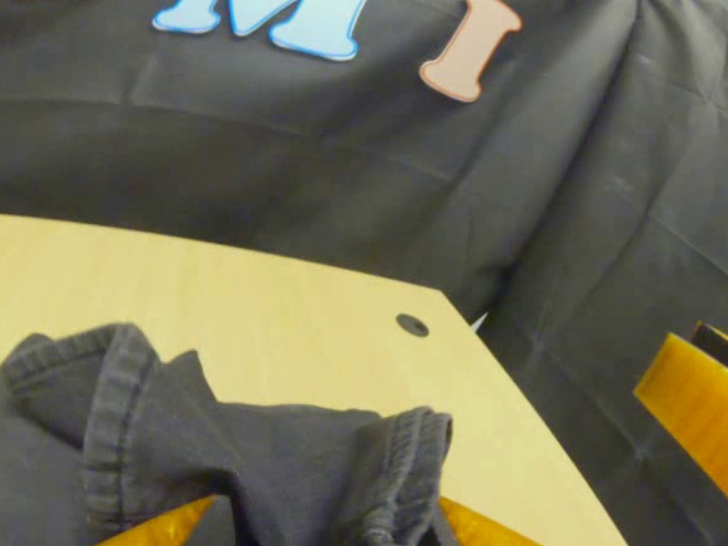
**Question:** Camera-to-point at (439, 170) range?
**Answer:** 29.1 inches.

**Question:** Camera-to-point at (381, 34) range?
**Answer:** 22.8 inches.

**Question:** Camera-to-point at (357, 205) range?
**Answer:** 29.3 inches.

